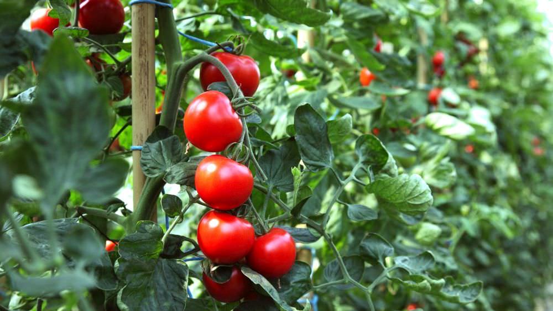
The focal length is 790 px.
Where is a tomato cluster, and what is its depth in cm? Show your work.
Pixel: (230, 186)
Edges: (212, 54), (243, 297)
Apparent span = √((243 - 212)² + (297 - 54)²) = 245 px
Real span ≈ 26.3 cm
Distance = focal length × real span / apparent span = 790 × 26.3 / 245 = 84.8 cm
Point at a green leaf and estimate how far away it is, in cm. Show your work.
Pixel: (66, 119)
Edges: (50, 209), (69, 41)
Apparent span = √((69 - 50)² + (209 - 41)²) = 169 px
Real span ≈ 12.8 cm
Distance = focal length × real span / apparent span = 790 × 12.8 / 169 = 59.8 cm
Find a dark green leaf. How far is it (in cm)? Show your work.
Pixel: (312, 138)
Edges: (302, 105), (321, 168)
Apparent span = √((321 - 302)² + (168 - 105)²) = 66 px
Real span ≈ 7.9 cm
Distance = focal length × real span / apparent span = 790 × 7.9 / 66 = 94.6 cm
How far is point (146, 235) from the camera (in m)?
0.84
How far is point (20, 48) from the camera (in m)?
0.73
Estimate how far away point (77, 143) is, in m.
0.60
